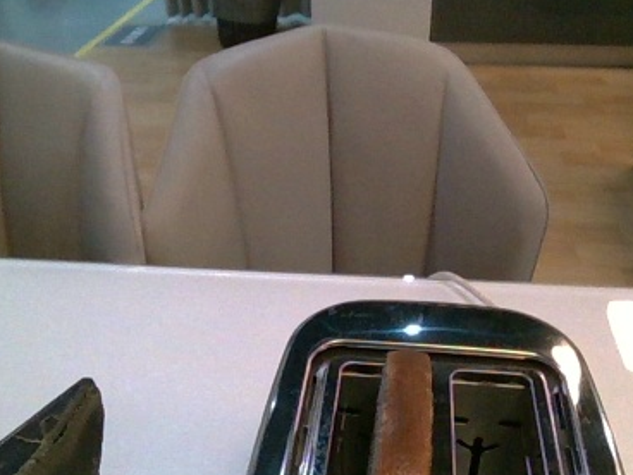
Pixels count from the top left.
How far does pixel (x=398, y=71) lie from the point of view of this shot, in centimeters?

86.4 cm.

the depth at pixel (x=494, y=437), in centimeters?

34.2 cm.

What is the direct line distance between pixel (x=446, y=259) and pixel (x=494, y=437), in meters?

0.570 m.

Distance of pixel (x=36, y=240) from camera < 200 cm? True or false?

True.

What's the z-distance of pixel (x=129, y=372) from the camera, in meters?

0.601 m.

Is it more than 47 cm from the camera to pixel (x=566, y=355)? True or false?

False.

